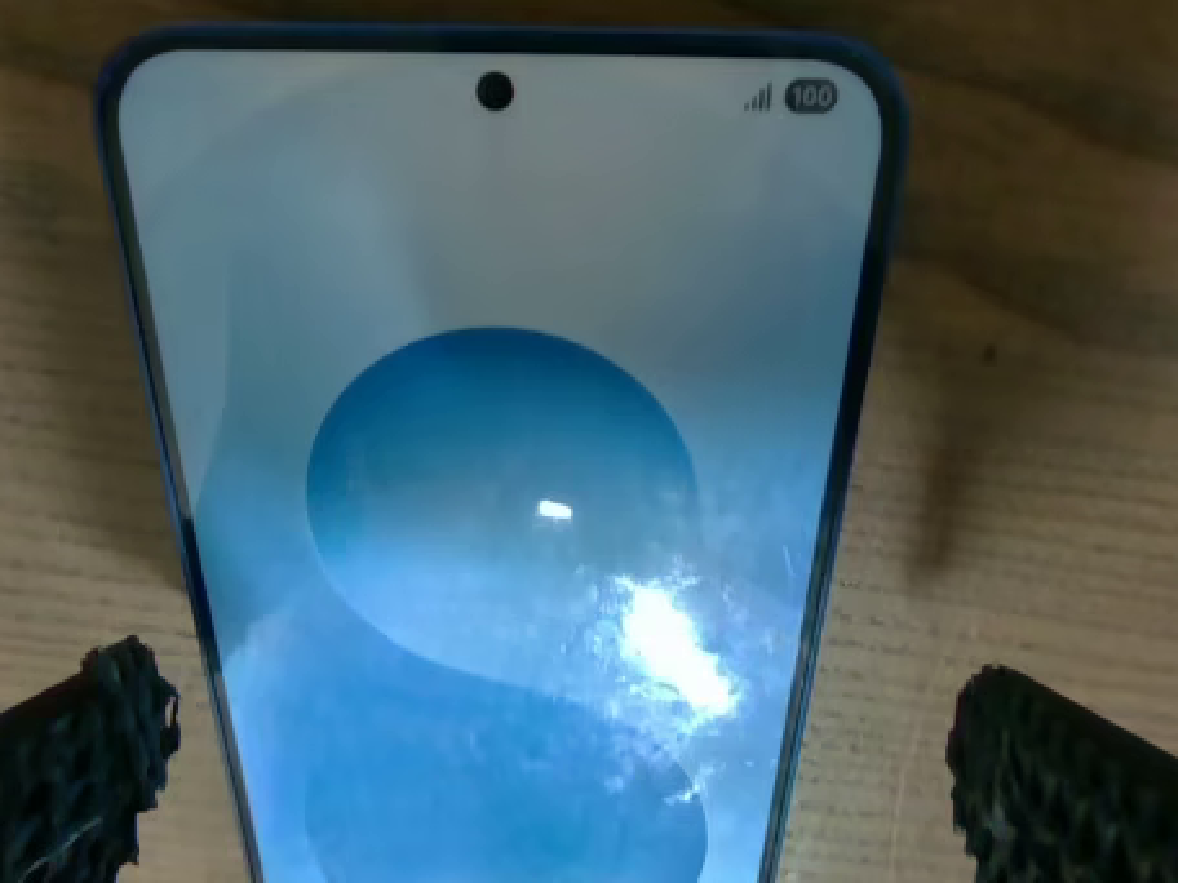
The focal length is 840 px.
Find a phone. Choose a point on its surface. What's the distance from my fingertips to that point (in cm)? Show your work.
Where the fingertips would meet: at (551, 716), depth ≈ 9.5 cm
Phone: at (505, 246), depth ≈ 8.1 cm
Ahead = object depth - fingertip depth = 8.1 - 9.5 = -1.4 cm
Right of the fingertips ≈ -0.4 cm
Down from the fingertips ≈ -5.0 cm
Distance = √(ahead² + right² + down²) = √((-1.4)² + (-0.4)² + (-5.0)²) = 5.2 cm
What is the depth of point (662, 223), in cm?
8.0
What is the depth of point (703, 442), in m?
0.089
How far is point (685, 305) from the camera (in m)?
0.083
